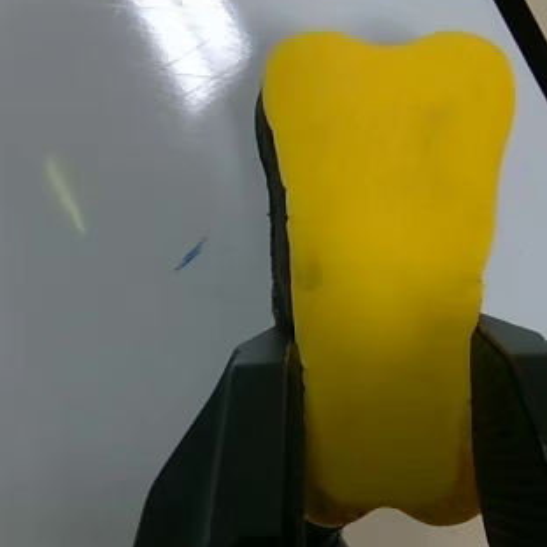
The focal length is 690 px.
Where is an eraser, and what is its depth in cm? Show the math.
Position in the image: (386, 265)
Opposite edges: (389, 44), (389, 507)
Size in pixels = 507 - 44 = 463 px
Real size: about 6.4 cm
Depth = focal length * real size / size in pixels = 690 * 6.4 / 463 = 9.5 cm
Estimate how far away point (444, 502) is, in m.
0.092
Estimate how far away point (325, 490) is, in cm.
9.0
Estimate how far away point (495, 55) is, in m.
0.099
